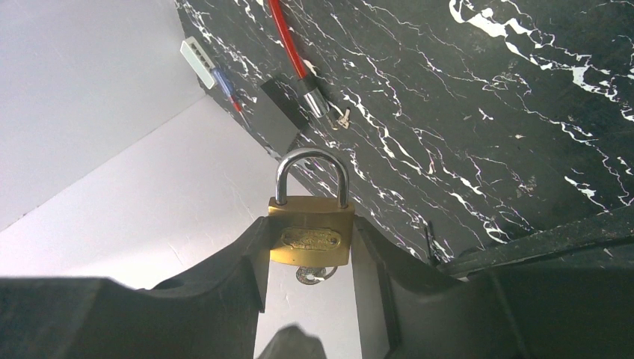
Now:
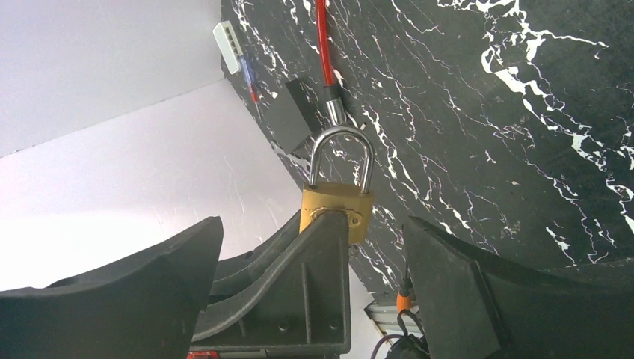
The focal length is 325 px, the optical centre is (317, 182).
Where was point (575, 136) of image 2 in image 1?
[574, 70]
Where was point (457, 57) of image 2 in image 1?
[423, 15]
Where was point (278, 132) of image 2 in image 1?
[268, 136]
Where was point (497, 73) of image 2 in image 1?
[471, 21]
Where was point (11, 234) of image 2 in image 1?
hidden
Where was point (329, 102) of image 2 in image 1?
[307, 95]
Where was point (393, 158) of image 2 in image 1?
[386, 137]
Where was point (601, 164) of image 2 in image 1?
[612, 95]
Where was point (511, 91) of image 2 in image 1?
[491, 37]
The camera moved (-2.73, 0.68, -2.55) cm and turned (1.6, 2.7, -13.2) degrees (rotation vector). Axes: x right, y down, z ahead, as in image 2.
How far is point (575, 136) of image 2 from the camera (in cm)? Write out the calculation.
In image 1: (574, 70)
Lens distortion: small
With the camera's turn undone = (574, 70) rotated by (-1.6, -2.7, 13.2) degrees = (565, 141)
Shift in x = 565 - 575 = -10 px
Pixels from centre = 565 - 317 = 248 px
Depth = (focal length · move right - pixels from centre · move ahead) / shift = (325 · (-2.73) - 248 · (-2.55)) / (-10) = (-887.25 - (-632.4)) / (-10) = -254.85 / (-10) = 25.5 cm
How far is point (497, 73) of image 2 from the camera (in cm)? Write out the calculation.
In image 1: (471, 21)
Lens distortion: small
With the camera's turn undone = (471, 21) rotated by (-1.6, -2.7, 13.2) degrees = (481, 72)
Shift in x = 481 - 497 = -16 px
Pixels from centre = 481 - 317 = 164 px
Depth = (focal length · move right - pixels from centre · move ahead) / shift = (325 · (-2.73) - 164 · (-2.55)) / (-16) = (-887.25 - (-418.2)) / (-16) = -469.05 / (-16) = 29.3 cm
